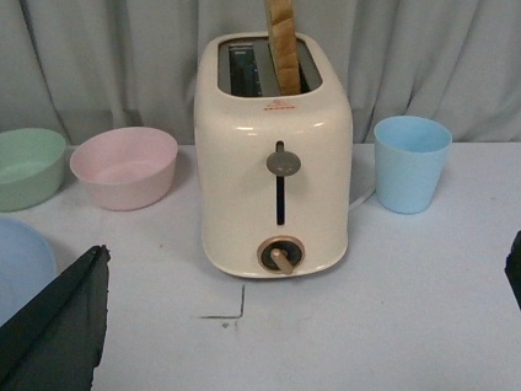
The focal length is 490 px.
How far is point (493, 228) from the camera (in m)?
0.495
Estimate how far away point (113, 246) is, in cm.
48.0
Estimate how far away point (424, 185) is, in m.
0.493
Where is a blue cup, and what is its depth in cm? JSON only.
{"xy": [413, 172], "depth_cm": 48.2}
